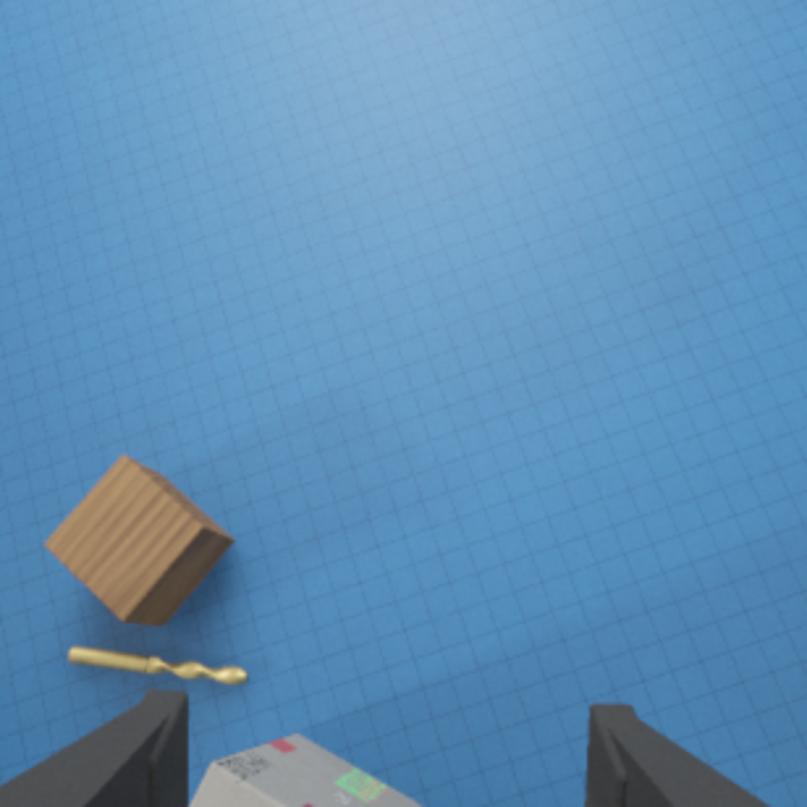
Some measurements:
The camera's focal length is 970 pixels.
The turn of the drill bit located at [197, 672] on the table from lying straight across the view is 6 deg.
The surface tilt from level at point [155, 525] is 0 deg.
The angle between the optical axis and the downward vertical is 16 deg.
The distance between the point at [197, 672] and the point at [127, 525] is 5.5 cm.
